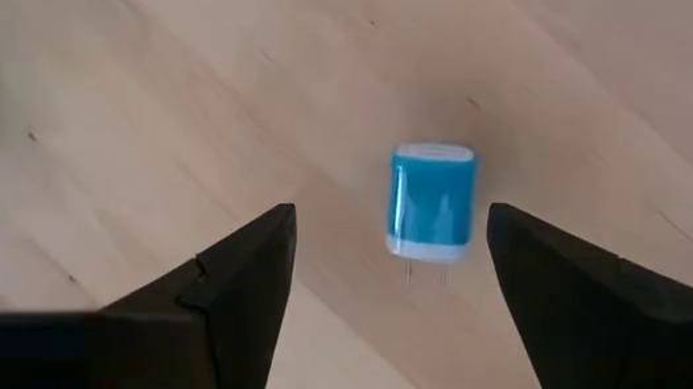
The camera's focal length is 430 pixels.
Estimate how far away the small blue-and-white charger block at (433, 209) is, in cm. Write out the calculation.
Physical span ≈ 2.7 cm
Endpoints: (388, 207), (471, 212)
Span in pixels = √((471 − 388)² + (212 − 207)²) = 83 px
Distance from the camera = focal length × physical span / span in pixels = 430 × 2.7 / 83 = 14.0 cm
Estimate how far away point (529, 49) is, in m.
0.145
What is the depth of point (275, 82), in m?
0.169
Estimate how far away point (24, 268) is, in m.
0.227
